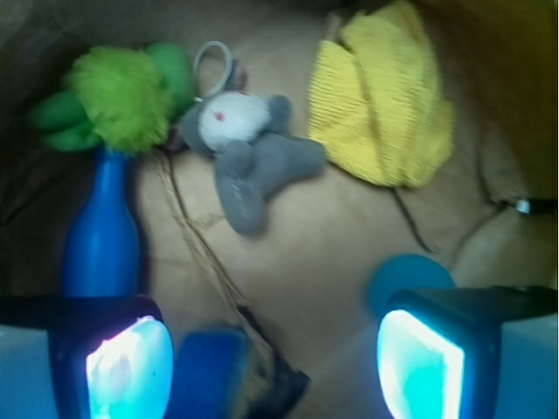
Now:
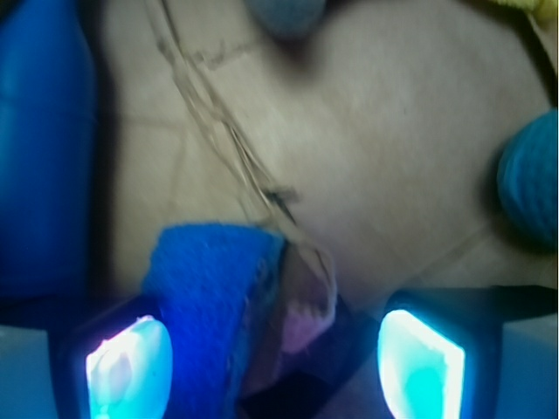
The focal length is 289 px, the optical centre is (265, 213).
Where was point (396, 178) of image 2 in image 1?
[314, 290]
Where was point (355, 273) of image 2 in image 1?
[291, 347]
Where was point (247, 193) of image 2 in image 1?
[227, 308]
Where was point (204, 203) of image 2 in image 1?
[202, 310]
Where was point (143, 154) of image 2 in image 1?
[165, 282]
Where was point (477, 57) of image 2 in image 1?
[362, 214]
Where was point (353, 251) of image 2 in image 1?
[290, 334]
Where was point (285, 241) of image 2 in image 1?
[248, 338]
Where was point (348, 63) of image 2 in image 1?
[284, 225]
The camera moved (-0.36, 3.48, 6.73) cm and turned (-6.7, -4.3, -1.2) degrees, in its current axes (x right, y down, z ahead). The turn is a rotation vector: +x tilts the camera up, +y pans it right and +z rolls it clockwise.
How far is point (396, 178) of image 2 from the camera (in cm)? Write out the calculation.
In image 1: (314, 290)
Lens distortion: small
Without the rotation = (314, 290) rotated by (6.7, 4.3, 1.2) degrees = (334, 257)
Shift in y = 257 - 178 = 79 px
Pixels from centre = 257 - 213 = 44 px
Depth = (focal length * move down - pixels from centre * move ahead) / shift = (289 * 3.48 - 44 * 6.73) / 79 = (1005.72 - 296.12) / 79 = 709.6 / 79 = 9.0 cm
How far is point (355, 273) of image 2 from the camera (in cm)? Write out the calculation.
In image 1: (291, 347)
Lens distortion: small
Without the rotation = (291, 347) rotated by (6.7, 4.3, 1.2) degrees = (309, 310)
Shift in x = 309 - 355 = -46 px
Pixels from centre = 309 - 265 = 44 px
Depth = (focal length * move right - pixels from centre * move ahead) / shift = (289 * (-0.36) - 44 * 6.73) / (-46) = (-104.04 - 296.12) / (-46) = -400.16 / (-46) = 8.7 cm
